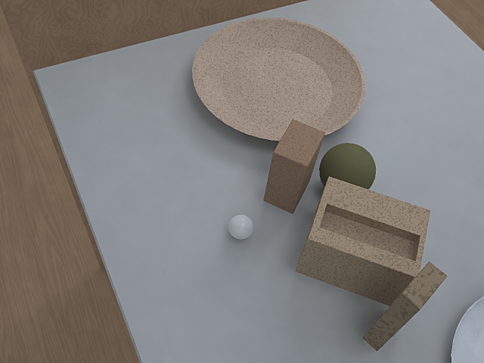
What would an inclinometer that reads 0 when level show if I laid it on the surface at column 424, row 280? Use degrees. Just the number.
0
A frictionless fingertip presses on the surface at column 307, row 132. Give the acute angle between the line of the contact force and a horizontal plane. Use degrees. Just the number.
90
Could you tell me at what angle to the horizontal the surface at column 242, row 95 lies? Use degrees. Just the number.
0
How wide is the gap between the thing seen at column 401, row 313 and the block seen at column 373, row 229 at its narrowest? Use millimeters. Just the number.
5
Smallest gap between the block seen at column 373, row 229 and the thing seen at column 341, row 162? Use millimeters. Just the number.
15
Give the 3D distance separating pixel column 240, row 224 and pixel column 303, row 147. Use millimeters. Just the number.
99
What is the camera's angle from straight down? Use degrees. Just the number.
35
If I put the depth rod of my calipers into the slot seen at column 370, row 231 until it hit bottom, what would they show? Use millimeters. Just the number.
13
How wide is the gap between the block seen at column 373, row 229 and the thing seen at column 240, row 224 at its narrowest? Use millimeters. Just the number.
54
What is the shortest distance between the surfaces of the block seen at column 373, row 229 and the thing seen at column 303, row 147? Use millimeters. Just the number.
20
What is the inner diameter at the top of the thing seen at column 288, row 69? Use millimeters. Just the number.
207
